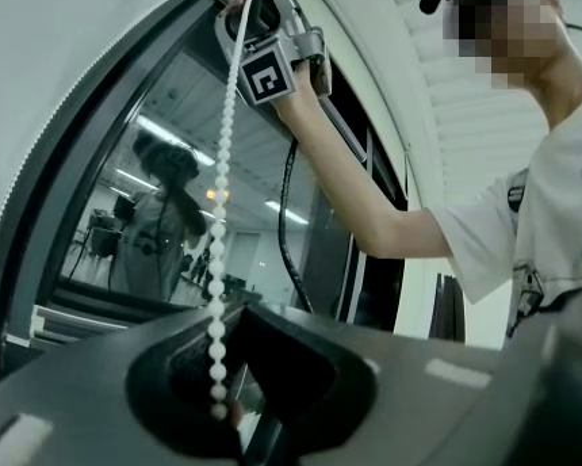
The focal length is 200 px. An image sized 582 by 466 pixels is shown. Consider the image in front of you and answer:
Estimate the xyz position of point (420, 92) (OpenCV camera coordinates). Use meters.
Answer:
(0.898, -0.870, 1.096)

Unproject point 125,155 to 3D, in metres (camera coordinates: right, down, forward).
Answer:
(-0.229, -0.106, 0.211)

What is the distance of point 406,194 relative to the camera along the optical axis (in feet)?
4.609

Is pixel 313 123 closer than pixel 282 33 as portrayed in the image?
No

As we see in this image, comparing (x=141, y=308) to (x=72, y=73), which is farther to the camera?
(x=141, y=308)

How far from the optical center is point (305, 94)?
0.738ft

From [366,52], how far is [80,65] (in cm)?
122.4

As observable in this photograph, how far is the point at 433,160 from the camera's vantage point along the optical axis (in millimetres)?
1725

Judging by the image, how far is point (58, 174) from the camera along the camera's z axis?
0.125m

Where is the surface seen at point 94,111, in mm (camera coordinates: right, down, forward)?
(-230, -141, 145)

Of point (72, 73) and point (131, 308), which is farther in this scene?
point (131, 308)

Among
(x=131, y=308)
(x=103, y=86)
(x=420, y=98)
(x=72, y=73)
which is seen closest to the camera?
(x=72, y=73)

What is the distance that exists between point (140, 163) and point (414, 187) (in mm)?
2184

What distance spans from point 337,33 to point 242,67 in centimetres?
91.2

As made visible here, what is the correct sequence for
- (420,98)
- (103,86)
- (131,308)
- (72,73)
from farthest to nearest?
(420,98) > (131,308) > (103,86) > (72,73)

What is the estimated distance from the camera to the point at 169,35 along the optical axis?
0.660 ft

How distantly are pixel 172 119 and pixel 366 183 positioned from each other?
32.5 centimetres

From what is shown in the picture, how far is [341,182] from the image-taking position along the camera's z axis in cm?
28.1

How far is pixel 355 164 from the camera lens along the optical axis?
279 millimetres

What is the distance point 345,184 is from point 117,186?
1.046ft

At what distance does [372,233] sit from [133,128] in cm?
39.7

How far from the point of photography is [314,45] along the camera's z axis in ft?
0.590

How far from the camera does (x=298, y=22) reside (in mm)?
173
